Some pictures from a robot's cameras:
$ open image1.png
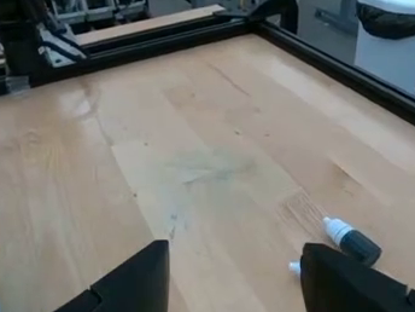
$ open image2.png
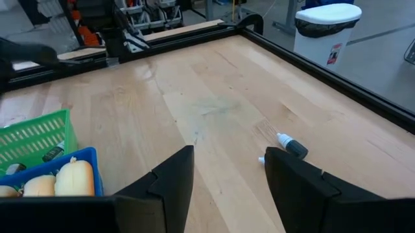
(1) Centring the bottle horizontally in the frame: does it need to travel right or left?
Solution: Left.
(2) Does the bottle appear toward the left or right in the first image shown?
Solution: Right.
